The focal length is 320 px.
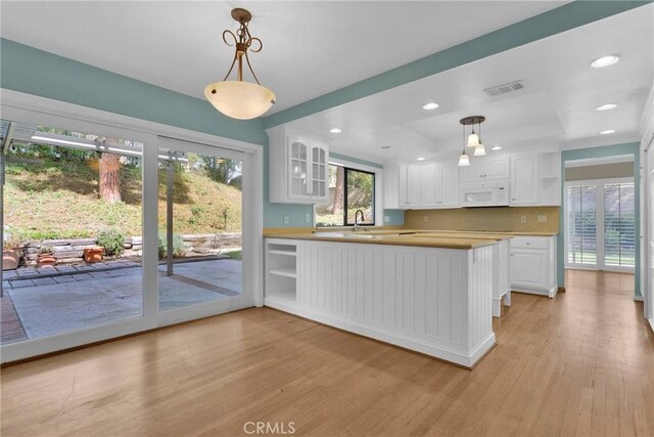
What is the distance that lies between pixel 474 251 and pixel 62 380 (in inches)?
124

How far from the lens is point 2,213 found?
2482 millimetres

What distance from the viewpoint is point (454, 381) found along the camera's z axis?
2.22 metres

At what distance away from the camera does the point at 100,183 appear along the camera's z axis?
2.98m

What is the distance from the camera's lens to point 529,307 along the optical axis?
4.07 m

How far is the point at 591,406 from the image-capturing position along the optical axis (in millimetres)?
1914

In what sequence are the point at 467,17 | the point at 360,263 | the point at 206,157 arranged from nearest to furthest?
the point at 467,17 < the point at 360,263 < the point at 206,157

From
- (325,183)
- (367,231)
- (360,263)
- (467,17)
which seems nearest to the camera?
(467,17)

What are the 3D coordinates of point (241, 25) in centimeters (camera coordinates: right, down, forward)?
(-57, -129, 214)

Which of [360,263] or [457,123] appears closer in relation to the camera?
[360,263]

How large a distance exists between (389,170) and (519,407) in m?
4.99

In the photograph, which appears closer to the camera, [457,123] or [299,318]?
[299,318]

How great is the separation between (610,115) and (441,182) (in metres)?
2.72

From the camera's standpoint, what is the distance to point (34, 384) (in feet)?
7.15

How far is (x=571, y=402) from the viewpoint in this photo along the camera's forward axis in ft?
6.41

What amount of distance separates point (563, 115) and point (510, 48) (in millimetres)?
1972

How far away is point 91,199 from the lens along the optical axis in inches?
115

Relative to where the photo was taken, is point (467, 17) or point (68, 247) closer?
point (467, 17)

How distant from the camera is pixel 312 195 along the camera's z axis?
4.34 metres

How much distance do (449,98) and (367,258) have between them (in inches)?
66.5

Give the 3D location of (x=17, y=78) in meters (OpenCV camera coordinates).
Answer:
(-2.36, -1.07, 2.45)

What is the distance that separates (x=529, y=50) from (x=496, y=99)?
867mm

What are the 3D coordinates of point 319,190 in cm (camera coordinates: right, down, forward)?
(-11, -38, 445)
